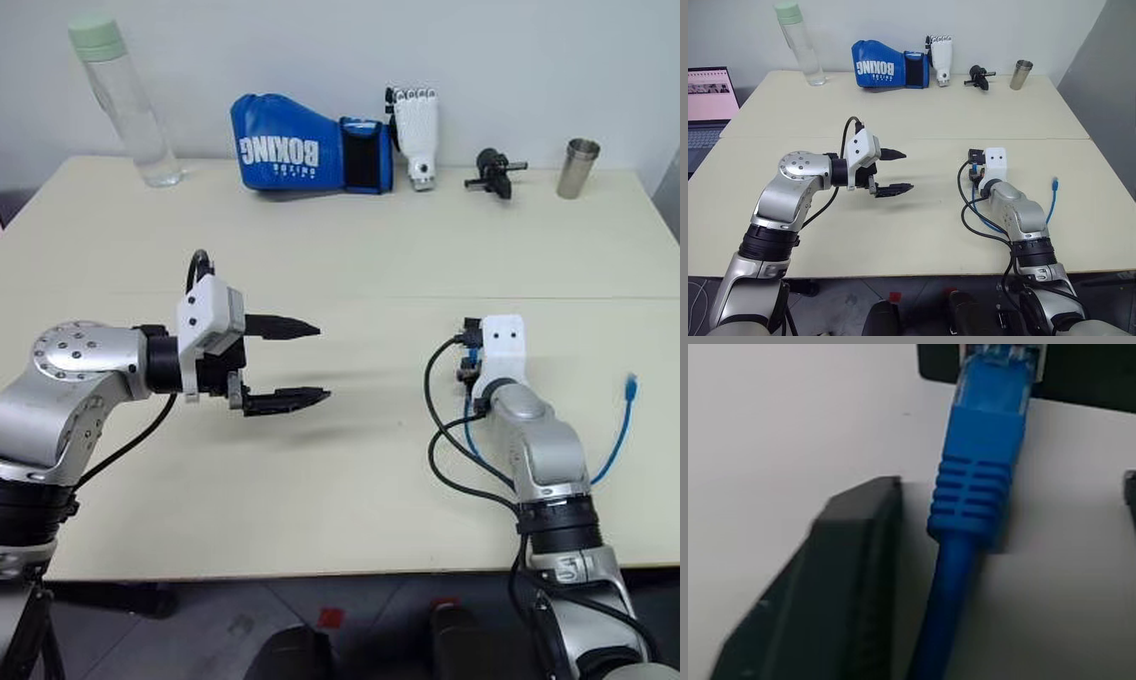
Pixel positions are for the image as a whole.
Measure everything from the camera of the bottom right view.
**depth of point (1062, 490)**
Point (1062, 490) sits about 10.9 cm away.

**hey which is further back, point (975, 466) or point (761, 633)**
Point (975, 466), I'd say.

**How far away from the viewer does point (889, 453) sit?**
Close to 11.5 cm.

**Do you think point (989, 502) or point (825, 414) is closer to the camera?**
Point (989, 502) is nearer.

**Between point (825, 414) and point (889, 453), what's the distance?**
That's roughly 1.5 cm.

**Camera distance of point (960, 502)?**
Somewhere near 9.7 cm.

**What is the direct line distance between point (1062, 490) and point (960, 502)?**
approx 2.2 cm

